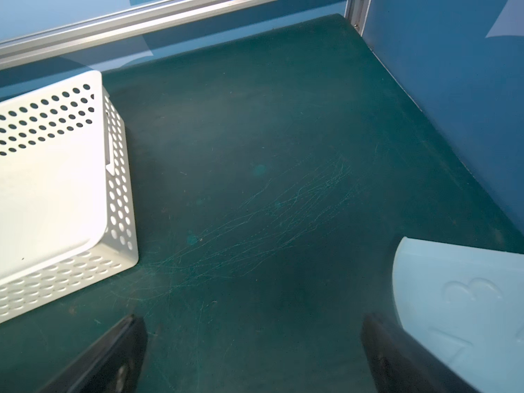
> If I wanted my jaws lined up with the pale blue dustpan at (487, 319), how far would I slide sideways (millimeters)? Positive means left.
-215
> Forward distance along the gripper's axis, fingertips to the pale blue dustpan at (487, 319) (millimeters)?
85
